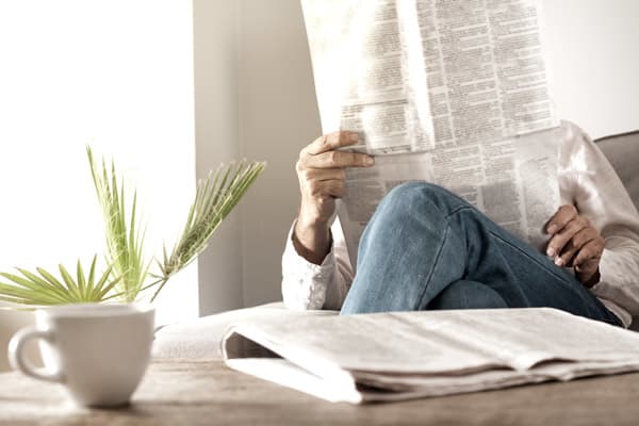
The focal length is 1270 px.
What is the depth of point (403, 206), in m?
1.44
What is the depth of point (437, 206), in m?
1.46
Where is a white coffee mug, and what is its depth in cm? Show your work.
Pixel: (89, 349)
Edges: (9, 349), (150, 350)
Apparent span = sqrt((150 - 9)**2 + (350 - 349)**2) = 141 px
True span ~ 11.1 cm
Depth = focal length * true span / apparent span = 1270 * 11.1 / 141 = 100.0 cm
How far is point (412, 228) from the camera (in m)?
1.42
